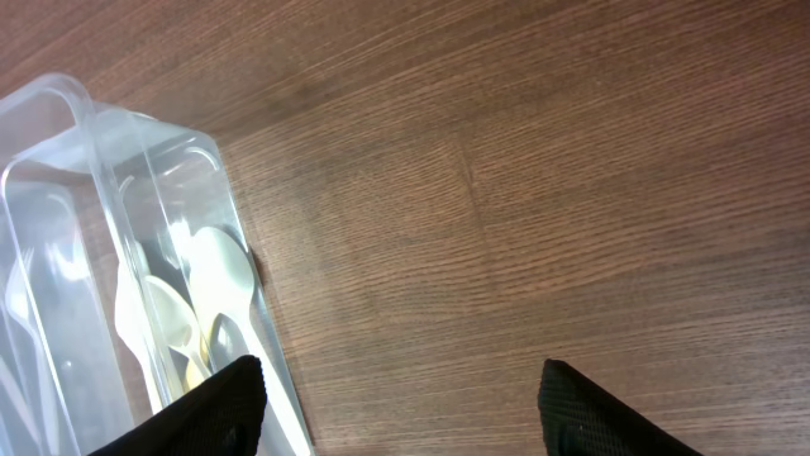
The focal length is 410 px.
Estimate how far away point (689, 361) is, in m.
0.207
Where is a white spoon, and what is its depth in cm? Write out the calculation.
Location: (179, 321)
Endpoints: (164, 332), (195, 320)
Size in pixels = sqrt((195 - 164)^2 + (332 - 320)^2) = 33 px
Actual size: about 2.4 cm
Depth = focal length * actual size / size in pixels = 410 * 2.4 / 33 = 29.8 cm
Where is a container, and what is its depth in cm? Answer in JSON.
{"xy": [114, 184], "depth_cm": 30.9}
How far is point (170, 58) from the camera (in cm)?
29.0
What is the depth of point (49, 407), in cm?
35.6
